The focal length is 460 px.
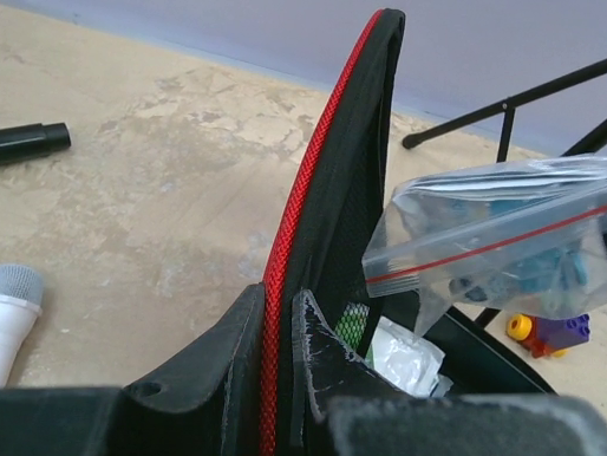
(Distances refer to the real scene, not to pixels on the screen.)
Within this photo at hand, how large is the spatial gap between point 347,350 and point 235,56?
577mm

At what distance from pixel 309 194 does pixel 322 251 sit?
20 millimetres

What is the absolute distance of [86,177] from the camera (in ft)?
1.479

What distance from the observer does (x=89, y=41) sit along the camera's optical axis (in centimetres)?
53.5

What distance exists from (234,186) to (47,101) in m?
0.215

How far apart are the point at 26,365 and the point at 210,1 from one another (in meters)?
0.438

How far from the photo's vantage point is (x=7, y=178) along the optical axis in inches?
16.76

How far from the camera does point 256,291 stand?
137 mm

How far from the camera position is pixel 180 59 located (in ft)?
1.850

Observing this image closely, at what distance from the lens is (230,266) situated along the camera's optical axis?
0.452 meters

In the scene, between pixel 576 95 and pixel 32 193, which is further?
pixel 576 95

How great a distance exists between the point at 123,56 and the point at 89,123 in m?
0.112

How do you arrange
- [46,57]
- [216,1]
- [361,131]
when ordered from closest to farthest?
[361,131] → [46,57] → [216,1]

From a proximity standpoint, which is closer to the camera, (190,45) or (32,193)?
(32,193)

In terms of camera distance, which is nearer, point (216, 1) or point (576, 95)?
point (216, 1)

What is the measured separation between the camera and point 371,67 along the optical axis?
6.97 inches

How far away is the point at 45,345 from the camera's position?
0.371 metres

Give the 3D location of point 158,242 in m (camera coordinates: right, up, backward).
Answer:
(-0.139, -0.014, -0.441)

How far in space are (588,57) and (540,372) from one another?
0.401m

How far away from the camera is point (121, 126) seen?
491 millimetres

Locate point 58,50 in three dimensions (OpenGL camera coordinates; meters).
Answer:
(-0.279, 0.202, -0.516)

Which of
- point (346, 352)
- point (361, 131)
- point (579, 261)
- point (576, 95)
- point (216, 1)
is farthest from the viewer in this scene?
point (576, 95)

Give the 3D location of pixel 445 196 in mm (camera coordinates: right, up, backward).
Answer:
(36, 8, -118)
